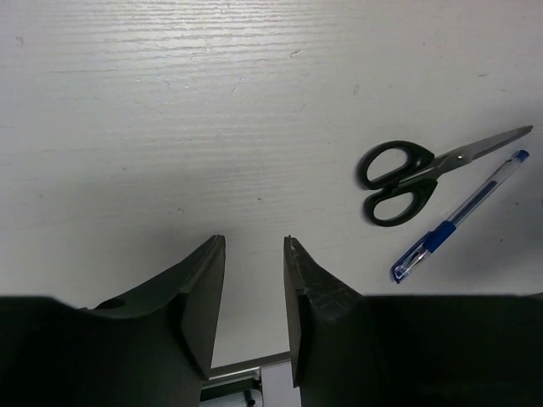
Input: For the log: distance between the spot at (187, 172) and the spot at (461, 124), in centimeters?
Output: 20.7 centimeters
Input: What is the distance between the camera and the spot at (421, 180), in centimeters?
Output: 25.1 centimeters
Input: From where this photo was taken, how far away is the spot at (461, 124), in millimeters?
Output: 252 millimeters
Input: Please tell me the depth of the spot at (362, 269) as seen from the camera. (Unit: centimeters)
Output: 26.9 centimeters
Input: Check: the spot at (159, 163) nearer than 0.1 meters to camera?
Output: No
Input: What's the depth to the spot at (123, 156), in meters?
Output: 0.201 meters
